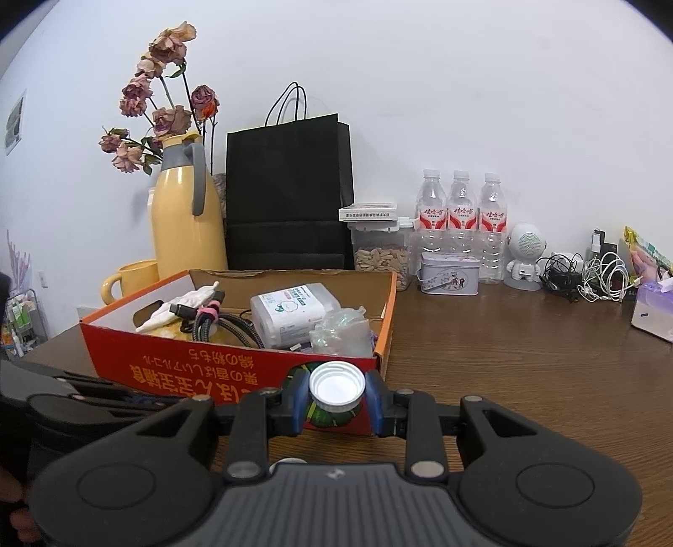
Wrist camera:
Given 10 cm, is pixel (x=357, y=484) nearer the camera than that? yep
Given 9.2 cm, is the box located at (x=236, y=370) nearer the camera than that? nope
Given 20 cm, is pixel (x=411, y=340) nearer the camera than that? nope
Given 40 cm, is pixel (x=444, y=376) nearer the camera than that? yep
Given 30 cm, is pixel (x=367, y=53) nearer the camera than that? nope
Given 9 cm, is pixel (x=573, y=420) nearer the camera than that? nope
